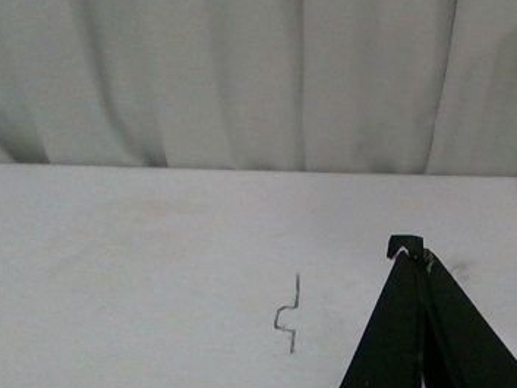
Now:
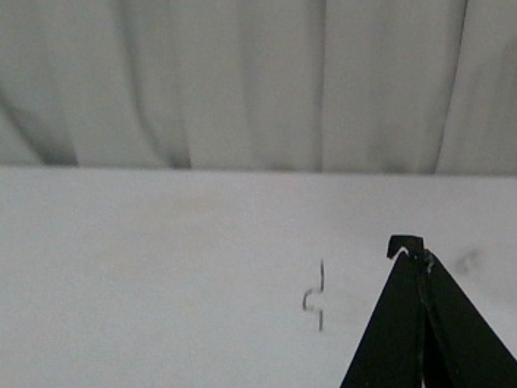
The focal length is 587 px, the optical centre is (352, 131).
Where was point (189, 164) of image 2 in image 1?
[165, 162]
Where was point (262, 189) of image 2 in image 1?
[240, 190]
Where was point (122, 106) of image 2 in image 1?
[89, 102]
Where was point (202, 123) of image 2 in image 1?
[176, 120]
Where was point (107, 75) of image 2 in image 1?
[71, 70]
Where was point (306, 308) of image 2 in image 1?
[278, 326]
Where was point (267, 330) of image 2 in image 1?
[235, 351]
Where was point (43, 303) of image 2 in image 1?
out of view
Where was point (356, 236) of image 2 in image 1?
[337, 244]
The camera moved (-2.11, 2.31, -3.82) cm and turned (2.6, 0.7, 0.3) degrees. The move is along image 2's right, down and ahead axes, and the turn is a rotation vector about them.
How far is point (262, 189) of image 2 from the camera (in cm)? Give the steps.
In image 1: (240, 190)
Lens distortion: small
Corrected for the turn = (240, 190) rotated by (-2.6, -0.7, -0.3) degrees = (232, 218)
Parallax in x = 232 − 262 = -30 px
Pixels from centre = 232 − 352 = -120 px
Depth = (focal length × move right − pixels from centre × move ahead) ÷ parallax = (587 × (-2.11) − (-120) × (-3.82)) ÷ (-30) = (-1238.57 − 458.4) ÷ (-30) = -1696.97 ÷ (-30) = 56.6 cm
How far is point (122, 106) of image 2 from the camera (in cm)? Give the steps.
In image 1: (89, 102)
Lens distortion: small
Corrected for the turn = (89, 102) rotated by (-2.6, -0.7, -0.3) degrees = (81, 130)
Parallax in x = 81 − 122 = -41 px
Pixels from centre = 81 − 352 = -271 px
Depth = (focal length × move right − pixels from centre × move ahead) ÷ parallax = (587 × (-2.11) − (-271) × (-3.82)) ÷ (-41) = (-1238.57 − 1035.22) ÷ (-41) = -2273.79 ÷ (-41) = 55.5 cm
